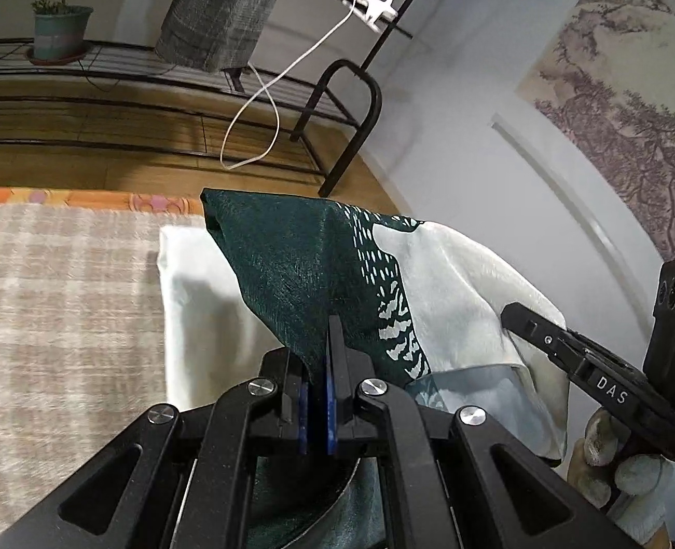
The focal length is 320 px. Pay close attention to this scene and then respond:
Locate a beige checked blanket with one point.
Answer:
(27, 288)

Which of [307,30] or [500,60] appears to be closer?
[500,60]

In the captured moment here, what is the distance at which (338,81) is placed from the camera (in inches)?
45.35

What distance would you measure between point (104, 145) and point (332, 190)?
0.716m

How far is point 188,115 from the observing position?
0.851 metres

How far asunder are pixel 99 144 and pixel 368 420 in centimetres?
83.6

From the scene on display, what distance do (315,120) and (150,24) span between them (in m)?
0.803

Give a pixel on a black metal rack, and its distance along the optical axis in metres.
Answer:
(106,77), 0.430 metres

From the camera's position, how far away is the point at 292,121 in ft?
3.737

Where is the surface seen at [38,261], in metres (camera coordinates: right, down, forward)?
(-0.196, -0.002, 0.142)

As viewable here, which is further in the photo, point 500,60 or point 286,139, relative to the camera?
point 286,139

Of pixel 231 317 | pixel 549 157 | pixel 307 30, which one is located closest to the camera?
pixel 231 317

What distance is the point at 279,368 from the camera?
9.6 centimetres

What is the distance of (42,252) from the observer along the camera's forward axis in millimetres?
147

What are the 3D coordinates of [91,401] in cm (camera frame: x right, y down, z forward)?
(-13.0, 7.3, 12.5)

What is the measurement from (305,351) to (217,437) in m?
0.049

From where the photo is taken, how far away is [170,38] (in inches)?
14.21

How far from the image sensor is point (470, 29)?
0.822m

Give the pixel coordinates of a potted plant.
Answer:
(56, 27)

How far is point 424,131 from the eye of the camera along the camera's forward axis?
3.484 ft
